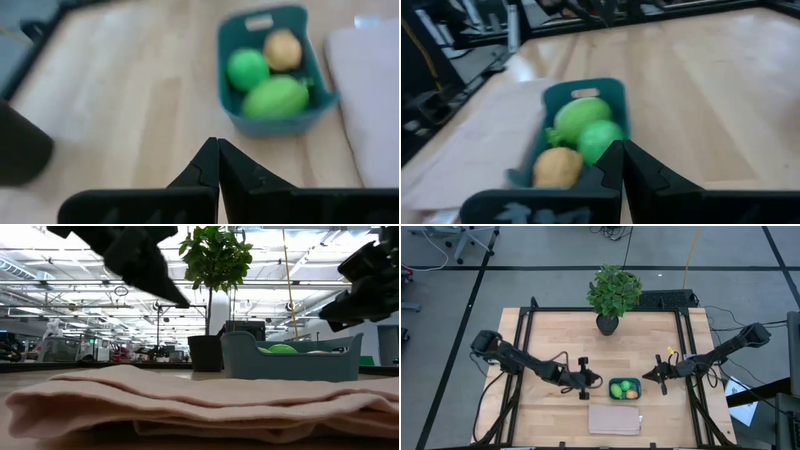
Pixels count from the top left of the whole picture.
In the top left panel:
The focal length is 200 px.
the yellow-green oblong fruit at 276,97 - width: 59mm.
lens-to-yellow-green oblong fruit at 276,97 distance: 185mm.
camera depth of the bright green ball at 247,68: 202mm.
